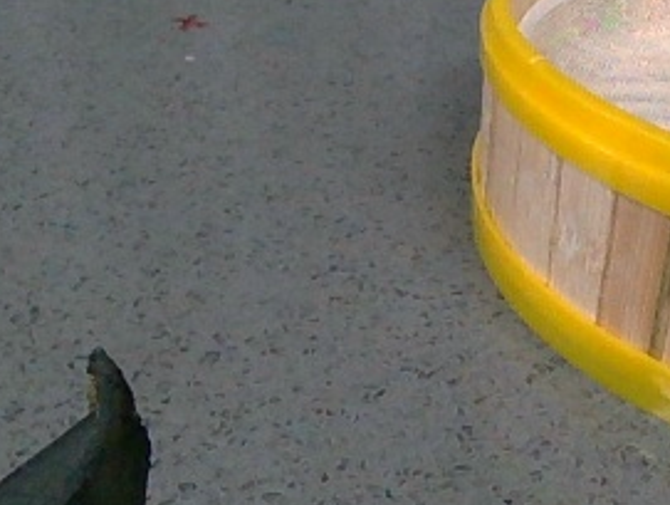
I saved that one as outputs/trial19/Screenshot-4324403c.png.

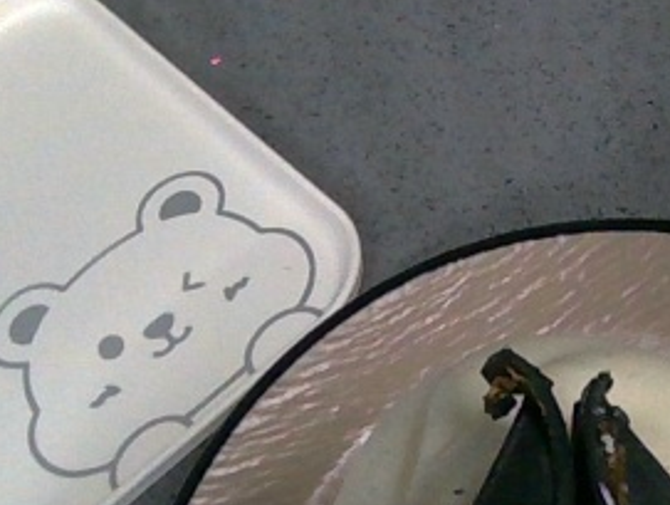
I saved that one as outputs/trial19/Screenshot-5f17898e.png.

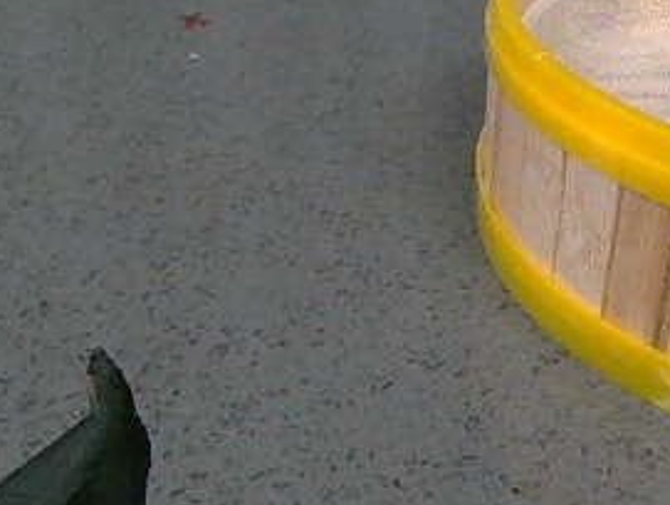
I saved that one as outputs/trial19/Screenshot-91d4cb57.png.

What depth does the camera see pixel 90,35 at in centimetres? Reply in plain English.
Pixel 90,35 is at a depth of 41.6 cm.

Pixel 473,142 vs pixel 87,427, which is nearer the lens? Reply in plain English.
Of pixel 473,142 and pixel 87,427, nearest the camera position is pixel 87,427.

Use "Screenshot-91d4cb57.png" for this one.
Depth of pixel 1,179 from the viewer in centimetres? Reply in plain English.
The distance between the lens and pixel 1,179 is 31.6 cm.

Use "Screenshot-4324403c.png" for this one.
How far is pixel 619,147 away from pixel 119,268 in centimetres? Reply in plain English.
The straight-line distance between pixel 619,147 and pixel 119,268 is 14.0 cm.

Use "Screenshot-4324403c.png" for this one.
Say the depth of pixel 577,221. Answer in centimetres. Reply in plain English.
Pixel 577,221 has a depth from the camera of 21.7 cm.

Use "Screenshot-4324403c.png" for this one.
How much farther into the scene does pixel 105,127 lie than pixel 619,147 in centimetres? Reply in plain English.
The depth offset of pixel 105,127 relative to pixel 619,147 is 14.6 cm.

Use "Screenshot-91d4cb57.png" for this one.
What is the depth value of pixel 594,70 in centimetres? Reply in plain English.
Relative to the camera, pixel 594,70 sits at a depth of 30.3 cm.

